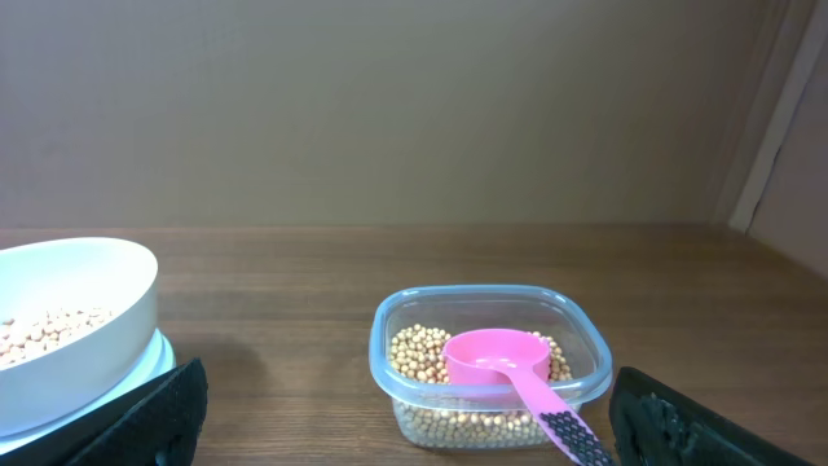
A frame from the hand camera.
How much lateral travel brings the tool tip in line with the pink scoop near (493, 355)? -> Right by 6.3 centimetres
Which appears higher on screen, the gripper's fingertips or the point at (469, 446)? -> The gripper's fingertips
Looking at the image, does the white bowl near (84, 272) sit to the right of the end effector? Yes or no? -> No
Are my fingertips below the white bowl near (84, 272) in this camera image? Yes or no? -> Yes
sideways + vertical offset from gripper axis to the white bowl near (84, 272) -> Left by 27.4 centimetres, down by 10.4 centimetres
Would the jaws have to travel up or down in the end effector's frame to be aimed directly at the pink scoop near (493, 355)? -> Down
